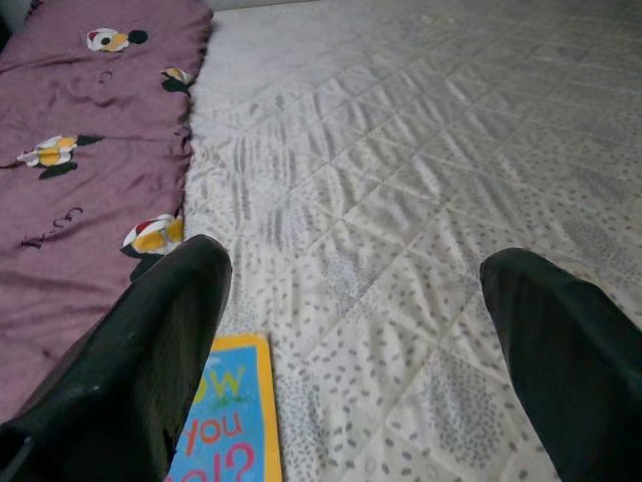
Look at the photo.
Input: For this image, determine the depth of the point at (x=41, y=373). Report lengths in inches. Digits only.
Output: 14.5
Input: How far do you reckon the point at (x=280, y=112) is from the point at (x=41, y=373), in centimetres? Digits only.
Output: 56.5
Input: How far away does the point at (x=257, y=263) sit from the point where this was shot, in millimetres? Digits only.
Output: 507
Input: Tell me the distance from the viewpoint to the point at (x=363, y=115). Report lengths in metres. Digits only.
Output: 0.737
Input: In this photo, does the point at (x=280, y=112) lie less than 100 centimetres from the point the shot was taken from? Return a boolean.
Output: true
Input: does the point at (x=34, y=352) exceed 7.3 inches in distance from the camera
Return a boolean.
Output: true
